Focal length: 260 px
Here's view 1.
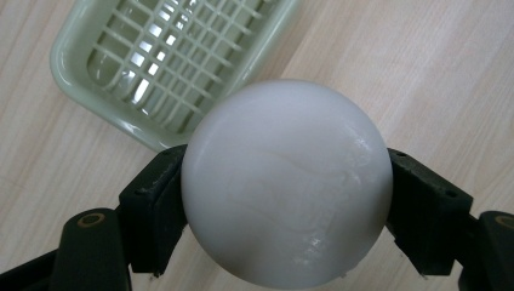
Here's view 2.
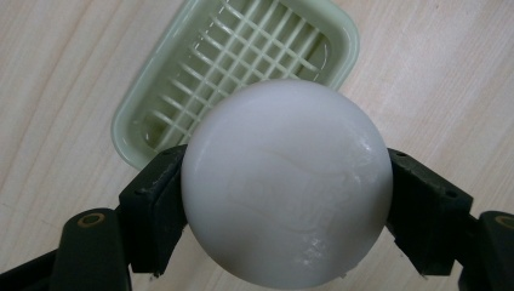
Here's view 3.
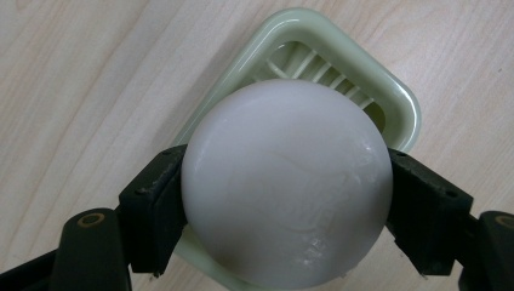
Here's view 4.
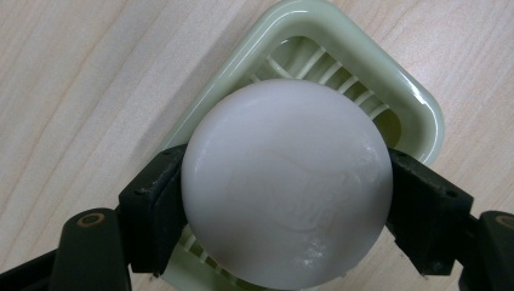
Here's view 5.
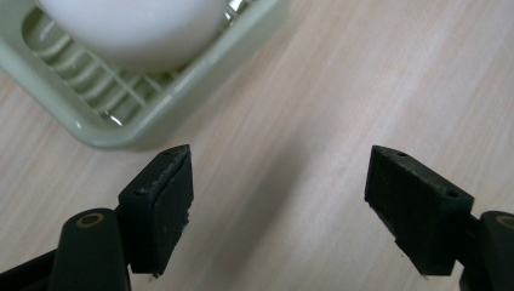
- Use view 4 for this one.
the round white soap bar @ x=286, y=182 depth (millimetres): 73
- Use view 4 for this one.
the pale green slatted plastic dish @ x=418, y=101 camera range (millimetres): 103
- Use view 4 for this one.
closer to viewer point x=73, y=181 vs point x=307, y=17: point x=307, y=17
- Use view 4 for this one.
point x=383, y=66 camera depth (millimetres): 103
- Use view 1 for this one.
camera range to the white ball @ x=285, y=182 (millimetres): 72
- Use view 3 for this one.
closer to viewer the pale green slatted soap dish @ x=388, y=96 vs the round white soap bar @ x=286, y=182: round white soap bar
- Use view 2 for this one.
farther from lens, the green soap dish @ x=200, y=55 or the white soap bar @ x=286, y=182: green soap dish
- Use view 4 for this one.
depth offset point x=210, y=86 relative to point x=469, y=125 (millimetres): -25
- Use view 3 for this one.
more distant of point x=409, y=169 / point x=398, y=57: point x=398, y=57
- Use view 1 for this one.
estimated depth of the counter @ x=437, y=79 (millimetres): 157
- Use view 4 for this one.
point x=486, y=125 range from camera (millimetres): 132
